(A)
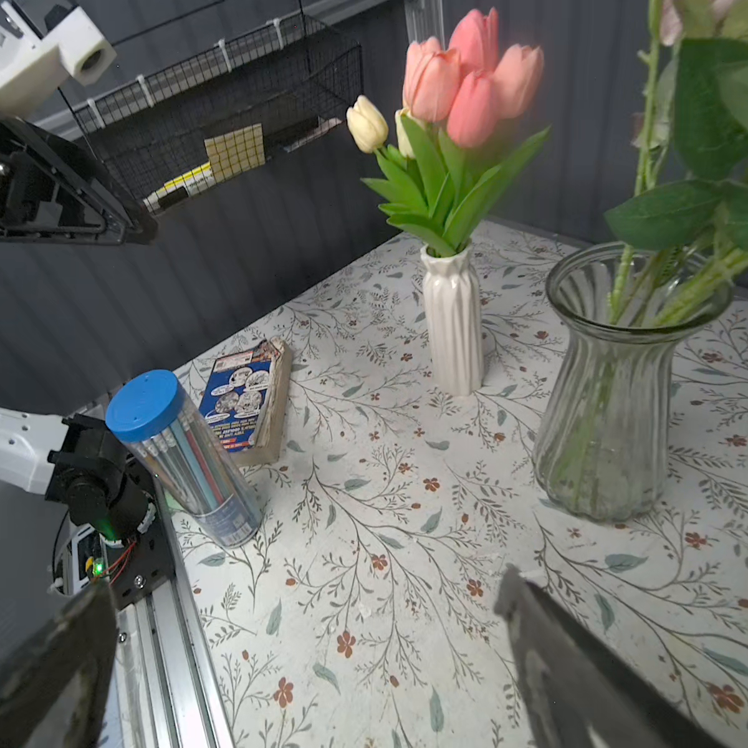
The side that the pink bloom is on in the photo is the right.
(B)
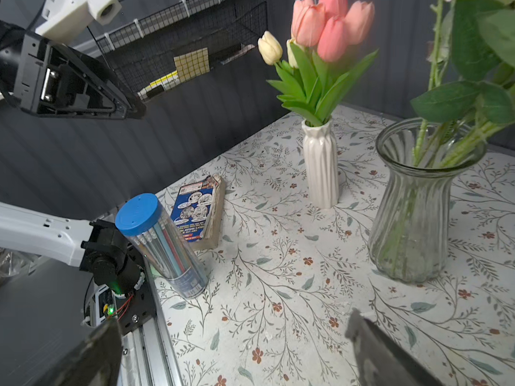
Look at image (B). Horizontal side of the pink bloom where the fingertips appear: left
